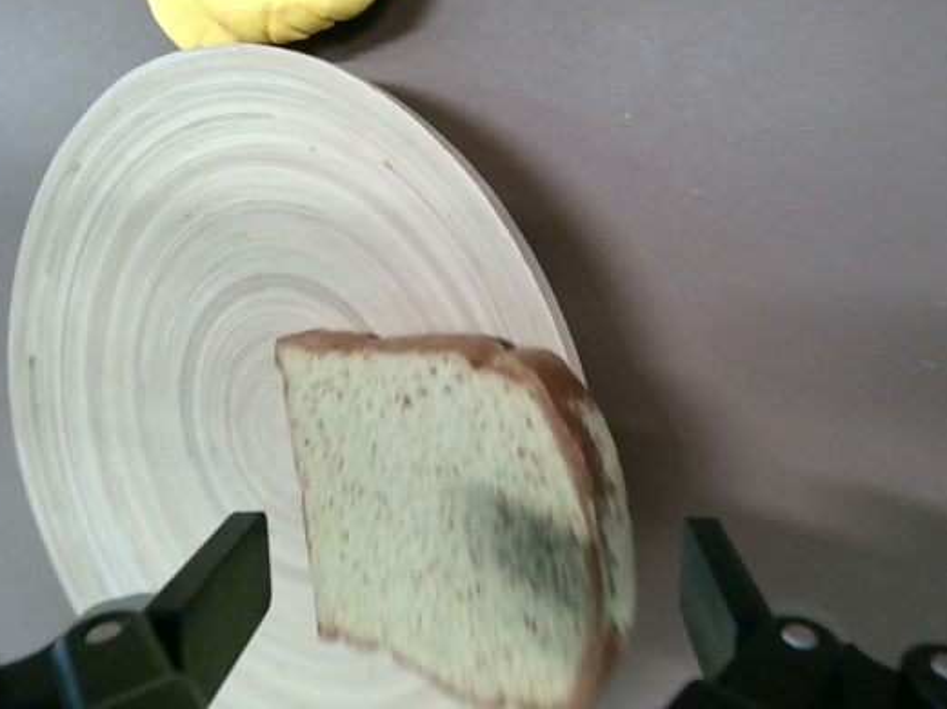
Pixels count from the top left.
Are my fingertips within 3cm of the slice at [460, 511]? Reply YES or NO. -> NO
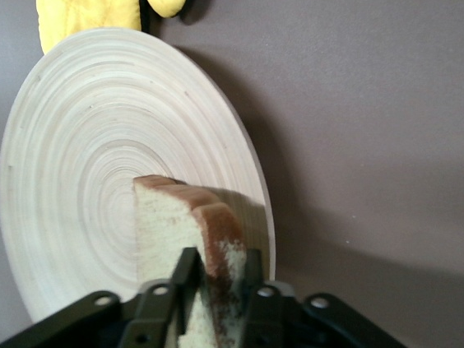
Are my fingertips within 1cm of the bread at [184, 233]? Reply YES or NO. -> NO
